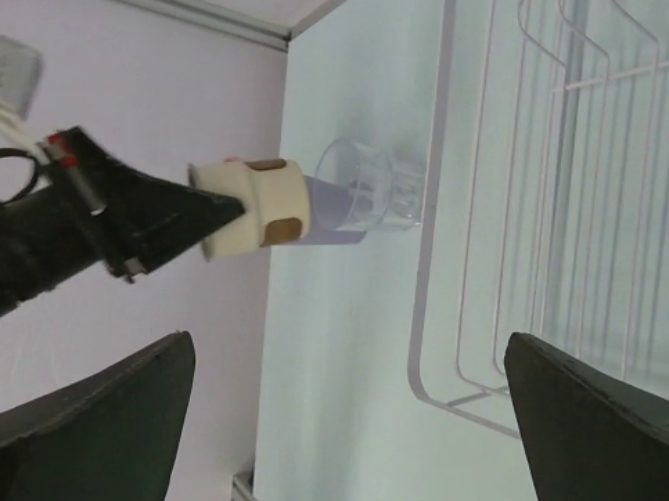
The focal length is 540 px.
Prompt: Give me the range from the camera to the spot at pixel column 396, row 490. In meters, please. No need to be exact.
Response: ~0.51 meters

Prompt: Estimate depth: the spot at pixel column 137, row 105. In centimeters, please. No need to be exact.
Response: ~80 centimeters

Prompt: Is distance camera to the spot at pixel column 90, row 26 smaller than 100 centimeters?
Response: yes

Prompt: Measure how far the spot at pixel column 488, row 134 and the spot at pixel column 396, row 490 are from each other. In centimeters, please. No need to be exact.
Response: ~34 centimeters

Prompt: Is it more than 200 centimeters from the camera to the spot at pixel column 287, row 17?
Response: no

